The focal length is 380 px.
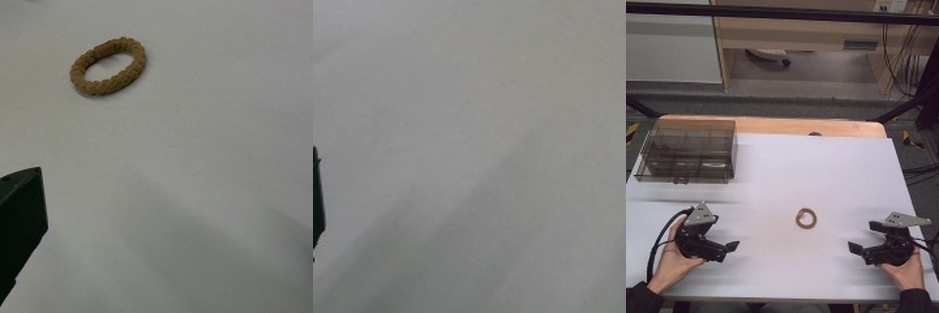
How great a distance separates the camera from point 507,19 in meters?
0.194

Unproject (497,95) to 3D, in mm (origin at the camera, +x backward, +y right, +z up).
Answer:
(-169, 12, 27)

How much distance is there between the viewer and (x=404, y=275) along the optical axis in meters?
0.128

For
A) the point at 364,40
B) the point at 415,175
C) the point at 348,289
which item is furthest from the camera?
the point at 364,40

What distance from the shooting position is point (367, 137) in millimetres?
151

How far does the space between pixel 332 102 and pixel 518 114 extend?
7.9 centimetres

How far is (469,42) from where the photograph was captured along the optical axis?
0.600 ft

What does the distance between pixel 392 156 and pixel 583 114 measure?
86 millimetres

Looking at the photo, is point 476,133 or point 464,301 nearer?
point 464,301

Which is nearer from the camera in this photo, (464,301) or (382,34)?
(464,301)

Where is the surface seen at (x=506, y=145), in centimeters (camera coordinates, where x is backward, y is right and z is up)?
(-15.7, 1.5, 0.4)

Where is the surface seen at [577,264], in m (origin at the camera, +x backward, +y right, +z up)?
(-0.138, 0.038, -0.038)

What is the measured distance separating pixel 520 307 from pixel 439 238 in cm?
3.5

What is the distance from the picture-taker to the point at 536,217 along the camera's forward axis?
14.4 cm

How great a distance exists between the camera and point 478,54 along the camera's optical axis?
0.179 metres

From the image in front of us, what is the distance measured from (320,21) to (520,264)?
142mm

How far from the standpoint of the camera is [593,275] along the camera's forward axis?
0.448ft

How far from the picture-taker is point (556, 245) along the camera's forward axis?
0.459 ft

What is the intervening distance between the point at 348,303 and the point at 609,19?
0.607 feet

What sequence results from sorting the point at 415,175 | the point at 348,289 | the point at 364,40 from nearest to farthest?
the point at 348,289
the point at 415,175
the point at 364,40

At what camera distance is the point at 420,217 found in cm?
13.8

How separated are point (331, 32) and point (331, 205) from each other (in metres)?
0.088

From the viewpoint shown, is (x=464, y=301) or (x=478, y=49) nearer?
(x=464, y=301)
